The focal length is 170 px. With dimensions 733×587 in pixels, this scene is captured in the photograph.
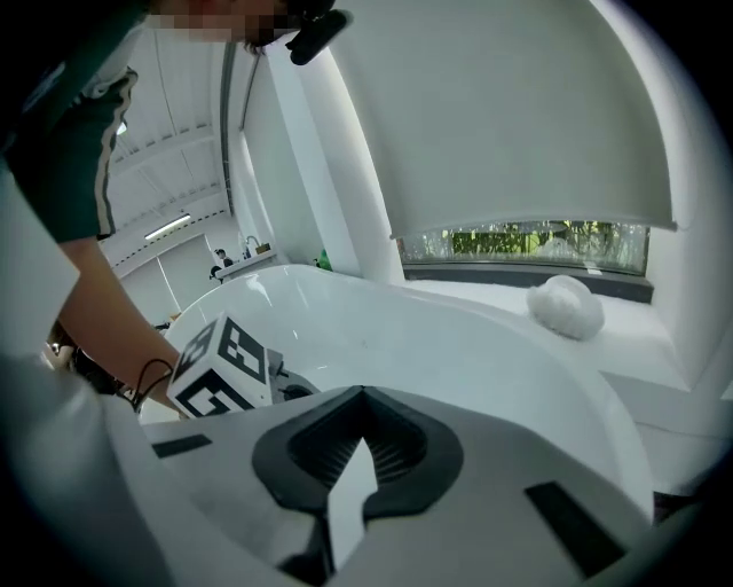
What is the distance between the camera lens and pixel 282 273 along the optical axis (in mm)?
761

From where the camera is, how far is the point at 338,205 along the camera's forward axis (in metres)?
0.465

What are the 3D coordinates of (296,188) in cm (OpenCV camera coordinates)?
(-43.6, -65.7, 91.4)

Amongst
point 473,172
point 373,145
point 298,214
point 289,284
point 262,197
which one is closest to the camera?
point 473,172

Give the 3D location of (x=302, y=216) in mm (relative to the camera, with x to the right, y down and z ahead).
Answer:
(-405, -503, 991)

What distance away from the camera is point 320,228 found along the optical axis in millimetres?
576

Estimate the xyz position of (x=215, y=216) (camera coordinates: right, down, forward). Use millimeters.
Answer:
(-3414, -1809, 2957)

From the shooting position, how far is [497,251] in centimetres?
48.1

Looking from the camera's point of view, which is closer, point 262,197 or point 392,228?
point 392,228

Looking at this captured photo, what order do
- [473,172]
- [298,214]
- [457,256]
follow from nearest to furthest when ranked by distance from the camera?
[473,172] < [457,256] < [298,214]

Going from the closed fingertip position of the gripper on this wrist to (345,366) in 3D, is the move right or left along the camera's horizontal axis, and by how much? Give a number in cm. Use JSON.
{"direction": "left", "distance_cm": 7.8}

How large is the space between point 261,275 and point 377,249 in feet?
1.896

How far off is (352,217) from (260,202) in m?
1.631

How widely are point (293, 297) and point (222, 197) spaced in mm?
3758

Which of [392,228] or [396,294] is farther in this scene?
[392,228]

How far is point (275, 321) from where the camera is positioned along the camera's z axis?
71.0 centimetres

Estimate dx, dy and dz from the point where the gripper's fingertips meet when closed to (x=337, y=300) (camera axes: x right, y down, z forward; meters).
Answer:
(-0.091, -0.038, 0.444)

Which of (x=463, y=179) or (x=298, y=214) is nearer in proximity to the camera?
(x=463, y=179)

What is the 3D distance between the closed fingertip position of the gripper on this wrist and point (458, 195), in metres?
0.464

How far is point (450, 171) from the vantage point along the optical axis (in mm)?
352

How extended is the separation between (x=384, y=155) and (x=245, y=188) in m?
1.800

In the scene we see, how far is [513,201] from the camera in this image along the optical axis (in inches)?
11.10

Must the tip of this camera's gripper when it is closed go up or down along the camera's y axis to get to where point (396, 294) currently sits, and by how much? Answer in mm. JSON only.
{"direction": "up", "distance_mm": 58}

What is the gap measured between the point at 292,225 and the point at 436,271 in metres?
1.065

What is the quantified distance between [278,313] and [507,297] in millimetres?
832

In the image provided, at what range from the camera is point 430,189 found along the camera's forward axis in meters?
0.412

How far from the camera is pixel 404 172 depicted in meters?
0.437
